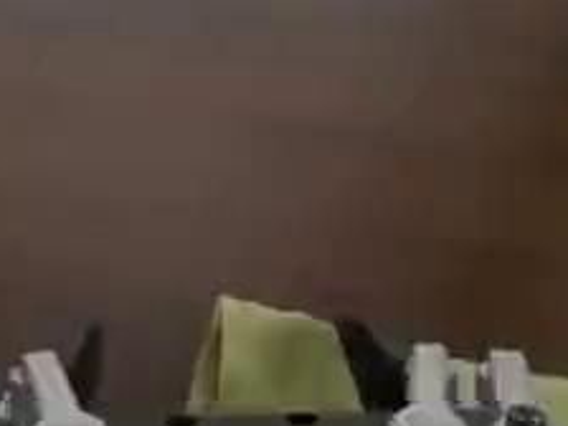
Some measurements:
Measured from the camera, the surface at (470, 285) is 27.9 cm away.
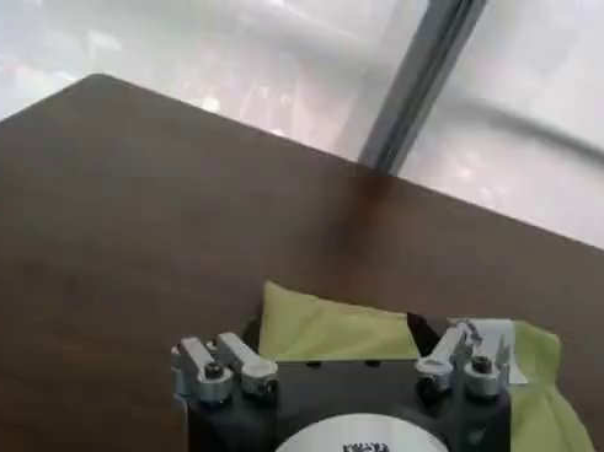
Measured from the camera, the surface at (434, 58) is 79.7 cm away.
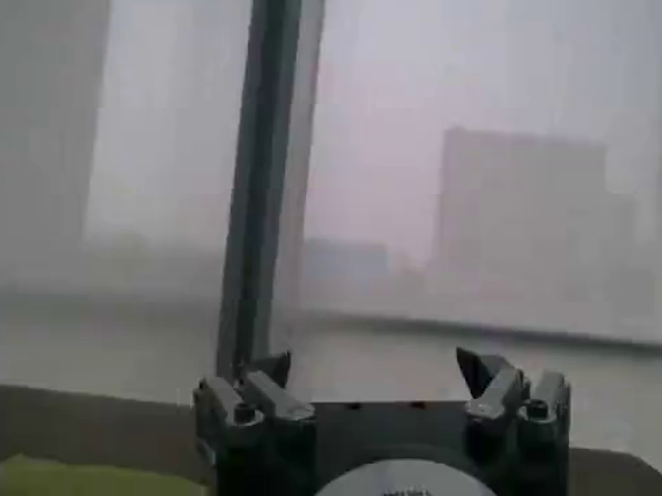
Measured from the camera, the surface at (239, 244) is 89.7 cm away.
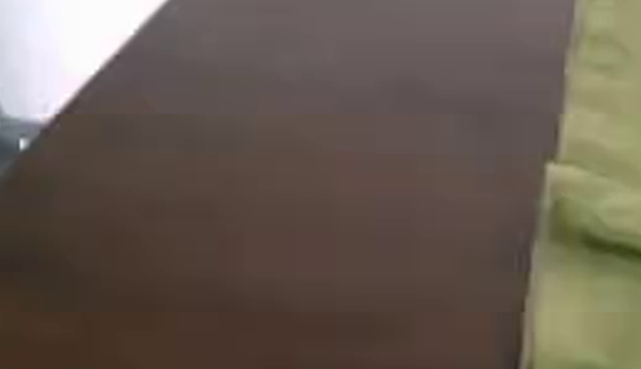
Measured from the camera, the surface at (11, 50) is 132.0 cm away.
